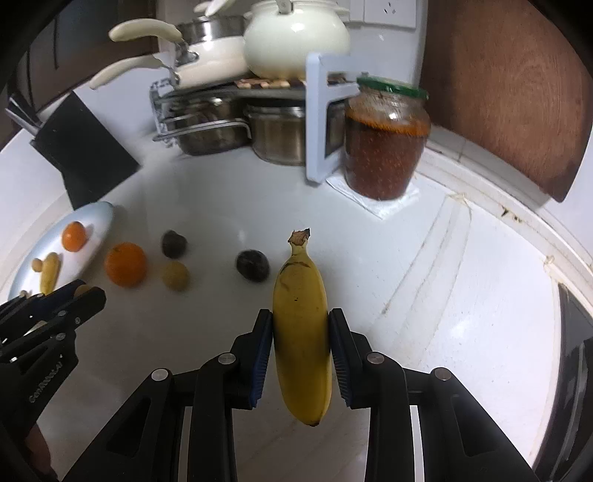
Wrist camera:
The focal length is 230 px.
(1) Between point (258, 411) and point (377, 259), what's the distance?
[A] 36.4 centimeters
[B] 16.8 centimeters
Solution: B
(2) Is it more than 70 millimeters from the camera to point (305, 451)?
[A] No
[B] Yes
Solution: B
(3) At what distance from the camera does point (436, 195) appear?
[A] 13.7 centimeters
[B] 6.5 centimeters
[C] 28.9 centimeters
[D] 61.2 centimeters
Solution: C
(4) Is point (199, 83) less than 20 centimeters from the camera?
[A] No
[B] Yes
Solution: A
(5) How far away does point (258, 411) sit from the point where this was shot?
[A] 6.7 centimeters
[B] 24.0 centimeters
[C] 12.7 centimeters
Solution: C
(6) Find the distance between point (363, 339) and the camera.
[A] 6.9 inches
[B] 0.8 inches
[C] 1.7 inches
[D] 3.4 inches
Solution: D
